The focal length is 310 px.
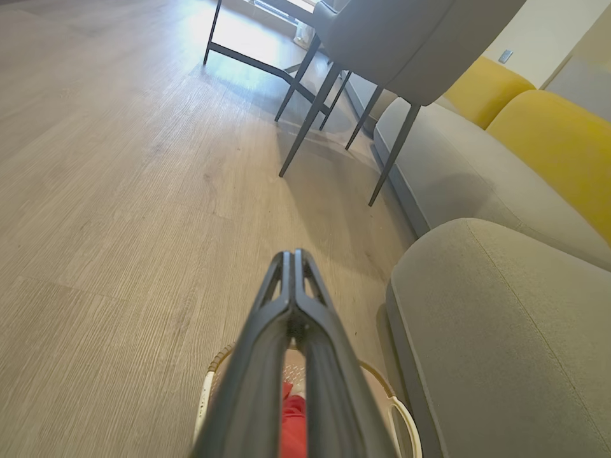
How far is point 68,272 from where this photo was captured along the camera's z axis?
1.829ft

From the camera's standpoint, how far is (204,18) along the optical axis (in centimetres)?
225.8

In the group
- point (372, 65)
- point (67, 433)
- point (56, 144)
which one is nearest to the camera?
point (67, 433)

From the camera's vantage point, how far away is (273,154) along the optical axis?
1.199 meters

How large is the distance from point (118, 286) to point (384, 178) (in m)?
0.938

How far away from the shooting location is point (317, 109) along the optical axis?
102.1 cm

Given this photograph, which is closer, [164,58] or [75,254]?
[75,254]

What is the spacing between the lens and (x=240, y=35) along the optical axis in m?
2.225

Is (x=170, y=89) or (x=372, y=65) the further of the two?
(x=170, y=89)

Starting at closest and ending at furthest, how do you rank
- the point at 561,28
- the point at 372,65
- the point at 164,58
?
the point at 372,65 → the point at 164,58 → the point at 561,28

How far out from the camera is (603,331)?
46.3cm

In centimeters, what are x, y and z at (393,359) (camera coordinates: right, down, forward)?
(20.1, 30.0, 72.7)

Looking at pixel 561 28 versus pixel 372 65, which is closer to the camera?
pixel 372 65

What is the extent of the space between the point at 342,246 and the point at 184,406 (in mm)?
606

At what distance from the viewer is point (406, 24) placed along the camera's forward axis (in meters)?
0.805

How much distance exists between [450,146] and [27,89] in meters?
1.387

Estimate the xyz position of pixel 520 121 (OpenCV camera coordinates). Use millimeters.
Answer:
(1134, -571, 1611)

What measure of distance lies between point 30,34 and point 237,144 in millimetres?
889

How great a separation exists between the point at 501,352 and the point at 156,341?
0.557 metres

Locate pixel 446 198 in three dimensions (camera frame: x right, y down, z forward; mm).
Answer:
(473, -105, 1047)

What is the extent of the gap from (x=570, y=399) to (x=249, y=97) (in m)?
1.544

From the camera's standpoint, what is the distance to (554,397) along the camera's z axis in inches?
15.57

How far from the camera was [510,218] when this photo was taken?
846 mm
